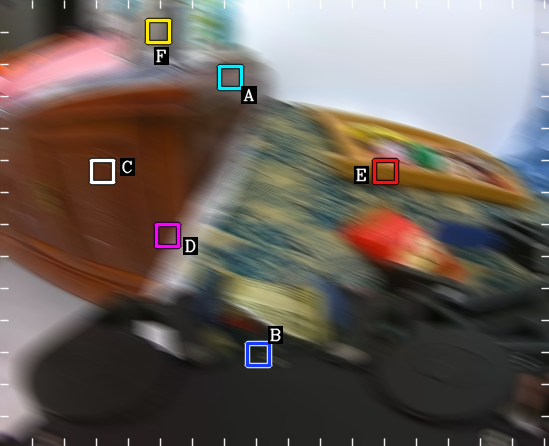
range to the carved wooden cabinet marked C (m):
0.257
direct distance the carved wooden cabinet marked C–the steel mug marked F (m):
0.189
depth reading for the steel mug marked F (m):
0.233
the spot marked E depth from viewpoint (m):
0.260
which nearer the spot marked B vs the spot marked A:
spot marked B
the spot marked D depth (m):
0.298
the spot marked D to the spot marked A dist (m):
0.219
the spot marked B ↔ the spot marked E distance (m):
0.252
